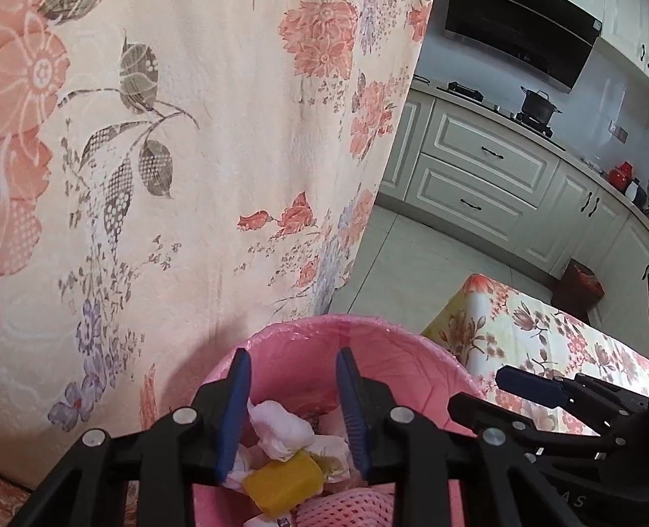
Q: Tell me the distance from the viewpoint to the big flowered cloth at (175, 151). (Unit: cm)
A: 12.8 centimetres.
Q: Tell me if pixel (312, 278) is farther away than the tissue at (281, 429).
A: Yes.
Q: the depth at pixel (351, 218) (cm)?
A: 52.2 centimetres.
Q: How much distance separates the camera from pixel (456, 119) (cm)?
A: 138.4 centimetres.
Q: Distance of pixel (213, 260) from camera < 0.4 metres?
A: Yes.
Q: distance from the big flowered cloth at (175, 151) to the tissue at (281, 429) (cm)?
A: 23.6 centimetres.
